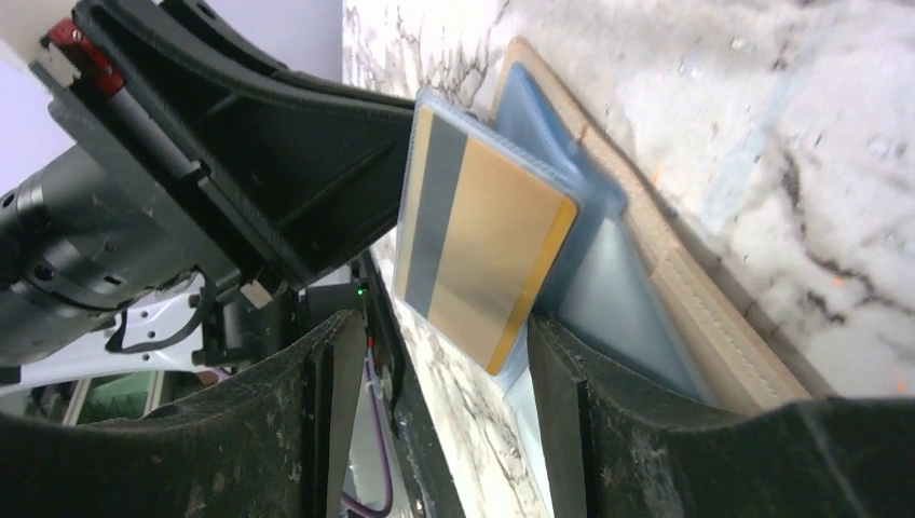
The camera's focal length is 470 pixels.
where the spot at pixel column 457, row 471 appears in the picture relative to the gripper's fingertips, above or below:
below
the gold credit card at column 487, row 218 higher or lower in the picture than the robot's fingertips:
higher
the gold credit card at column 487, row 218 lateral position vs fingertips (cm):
1.3 right
